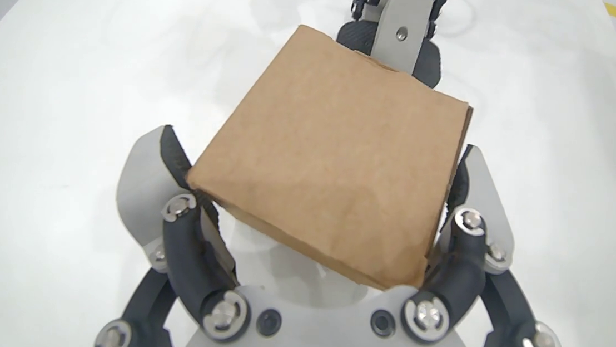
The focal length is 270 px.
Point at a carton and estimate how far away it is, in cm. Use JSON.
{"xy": [335, 170], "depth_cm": 9.3}
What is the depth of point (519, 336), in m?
0.06
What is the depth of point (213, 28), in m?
0.21
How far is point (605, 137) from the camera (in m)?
0.22
